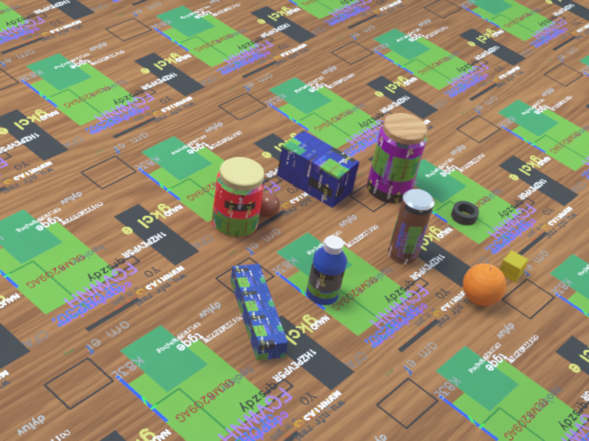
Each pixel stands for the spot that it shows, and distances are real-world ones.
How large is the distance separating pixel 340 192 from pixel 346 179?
0.086 feet

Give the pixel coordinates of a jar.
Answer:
[237,197]

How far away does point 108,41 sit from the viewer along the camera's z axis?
221.3 cm

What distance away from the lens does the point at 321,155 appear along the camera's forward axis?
190.3cm

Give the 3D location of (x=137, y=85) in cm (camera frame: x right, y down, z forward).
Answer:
(-31.4, -27.0, 210.8)

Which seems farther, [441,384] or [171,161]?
[171,161]

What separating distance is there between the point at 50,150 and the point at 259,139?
39.8 cm

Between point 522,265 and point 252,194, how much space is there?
1.586ft

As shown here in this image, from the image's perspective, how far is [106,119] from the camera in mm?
2009

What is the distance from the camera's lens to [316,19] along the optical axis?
7.903 feet

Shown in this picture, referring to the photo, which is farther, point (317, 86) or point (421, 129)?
point (317, 86)

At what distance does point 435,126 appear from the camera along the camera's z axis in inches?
84.93

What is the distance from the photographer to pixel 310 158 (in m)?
1.892

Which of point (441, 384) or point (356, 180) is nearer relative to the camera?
point (441, 384)

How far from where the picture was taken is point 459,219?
6.314 feet

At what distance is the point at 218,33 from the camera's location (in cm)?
230.2

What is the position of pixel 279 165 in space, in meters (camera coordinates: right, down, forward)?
(-0.028, -0.101, 1.941)

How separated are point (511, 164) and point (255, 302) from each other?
0.704 m
